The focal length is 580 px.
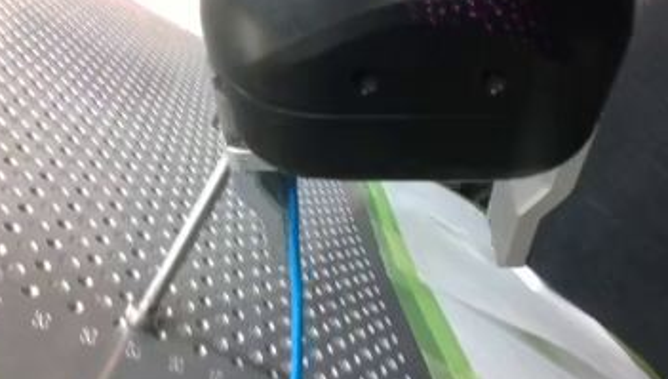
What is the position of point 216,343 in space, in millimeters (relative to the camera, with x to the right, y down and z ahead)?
(-61, 79, 296)

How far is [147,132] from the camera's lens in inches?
18.55

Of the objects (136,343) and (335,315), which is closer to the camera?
(136,343)

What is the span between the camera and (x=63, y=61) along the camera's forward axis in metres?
0.50

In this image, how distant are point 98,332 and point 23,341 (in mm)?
31

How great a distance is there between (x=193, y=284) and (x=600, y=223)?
662 millimetres

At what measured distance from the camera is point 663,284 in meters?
0.75

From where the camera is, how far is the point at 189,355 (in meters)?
0.28

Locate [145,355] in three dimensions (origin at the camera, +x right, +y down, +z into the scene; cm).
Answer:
(-8.5, 7.5, 26.1)

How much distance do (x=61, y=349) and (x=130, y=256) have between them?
0.274ft

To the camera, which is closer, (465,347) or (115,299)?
(115,299)

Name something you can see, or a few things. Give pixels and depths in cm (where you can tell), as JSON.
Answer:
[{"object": "blue cable", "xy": [294, 290]}, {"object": "plain post", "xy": [179, 252], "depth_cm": 26.7}]

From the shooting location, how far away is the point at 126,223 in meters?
0.34

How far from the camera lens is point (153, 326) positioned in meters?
0.28

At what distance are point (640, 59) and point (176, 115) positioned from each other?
2.145 feet

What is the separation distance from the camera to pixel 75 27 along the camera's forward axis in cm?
59.1

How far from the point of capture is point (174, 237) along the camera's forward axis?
35.8 cm
